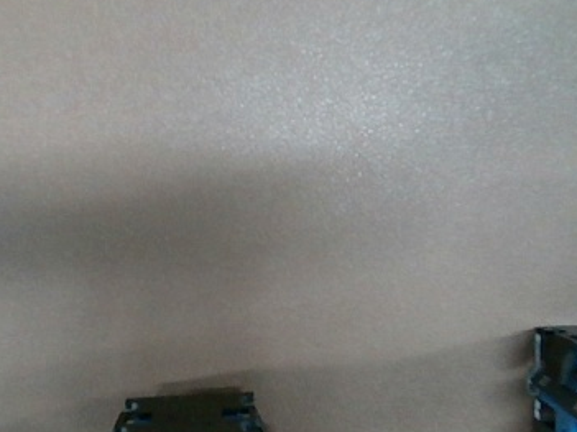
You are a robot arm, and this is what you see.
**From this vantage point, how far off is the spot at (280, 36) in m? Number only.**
0.157

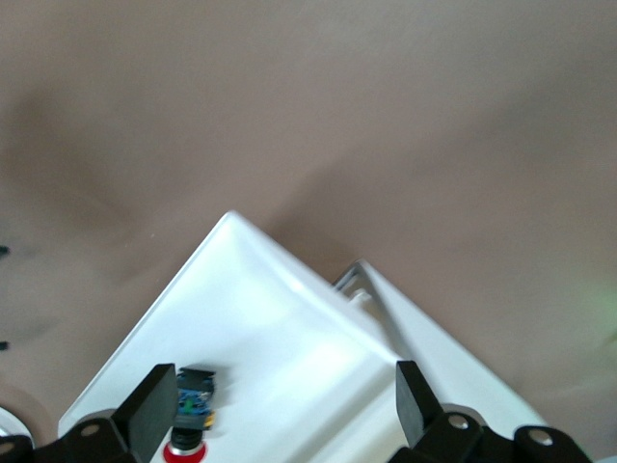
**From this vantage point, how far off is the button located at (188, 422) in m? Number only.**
0.326

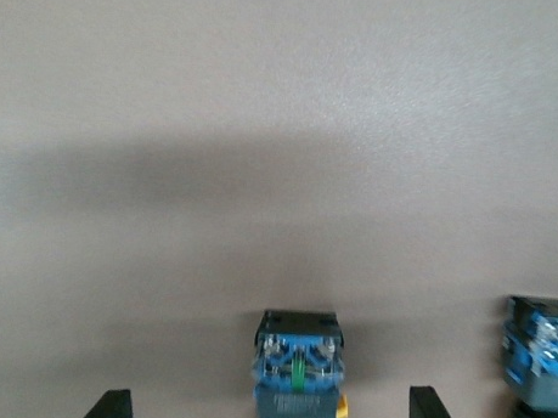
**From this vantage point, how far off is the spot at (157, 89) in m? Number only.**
0.197

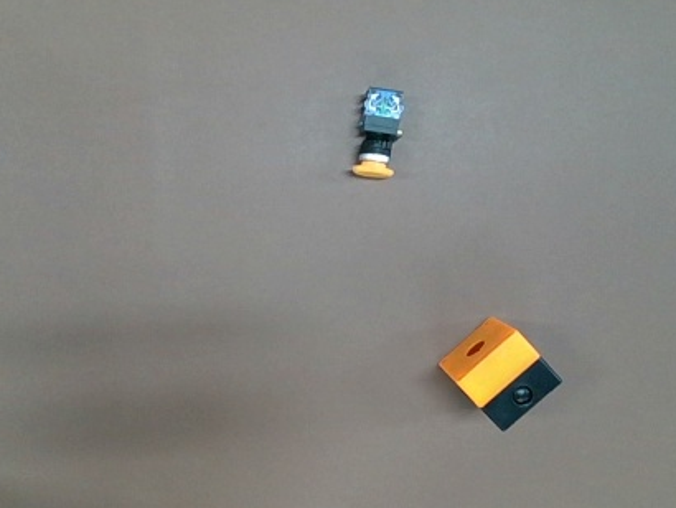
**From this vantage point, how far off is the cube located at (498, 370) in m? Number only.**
0.584

